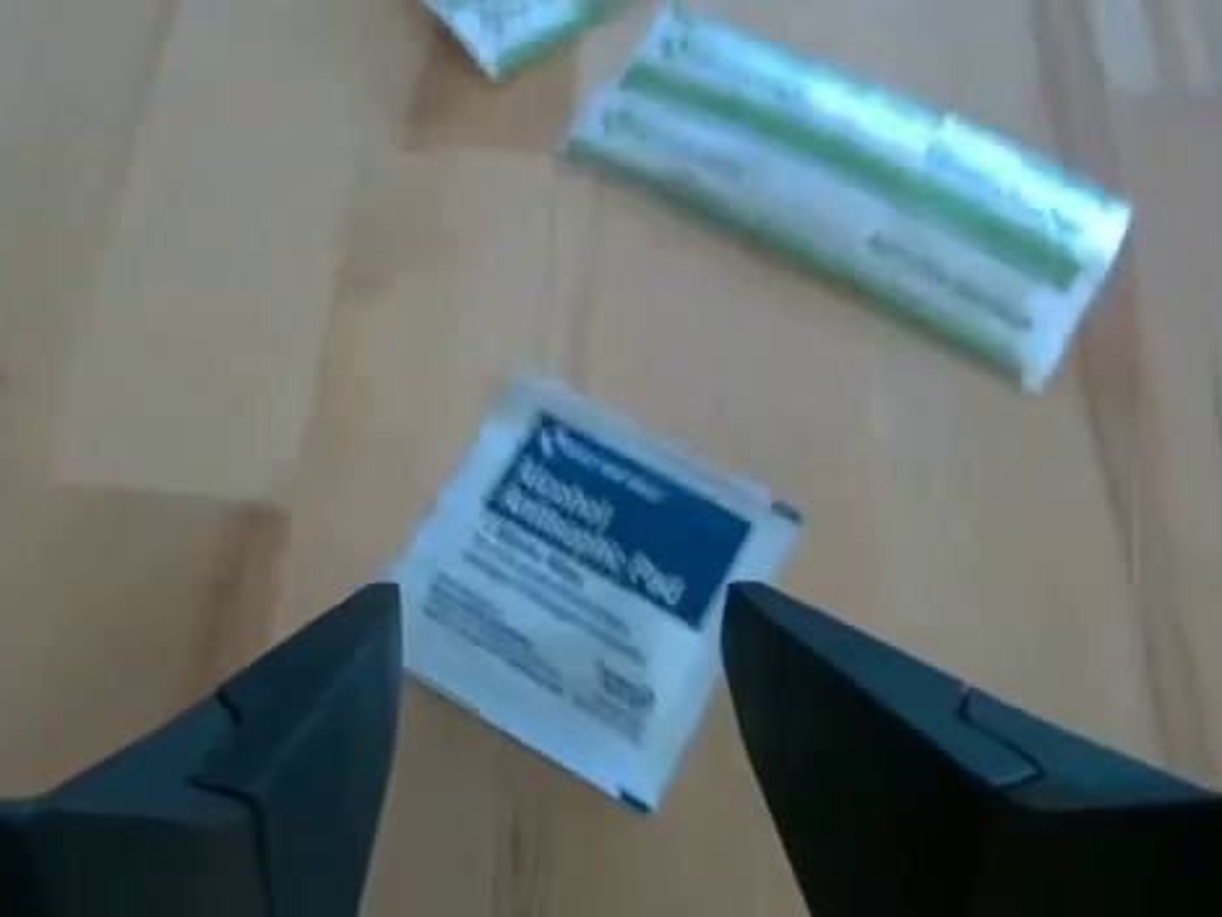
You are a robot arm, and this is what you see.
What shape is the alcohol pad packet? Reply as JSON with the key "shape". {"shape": "square"}
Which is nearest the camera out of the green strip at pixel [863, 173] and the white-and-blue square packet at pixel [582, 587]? white-and-blue square packet
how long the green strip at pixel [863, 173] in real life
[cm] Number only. 8.8
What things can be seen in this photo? An alcohol pad packet, a long white-and-green packet, part of another white-and-green packet, two dark gripper fingers and a wooden surface.
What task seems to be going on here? The gripper seems to be lining up to pick up a small packet from a wooden surface.
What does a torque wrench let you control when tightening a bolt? How much turning force is applied
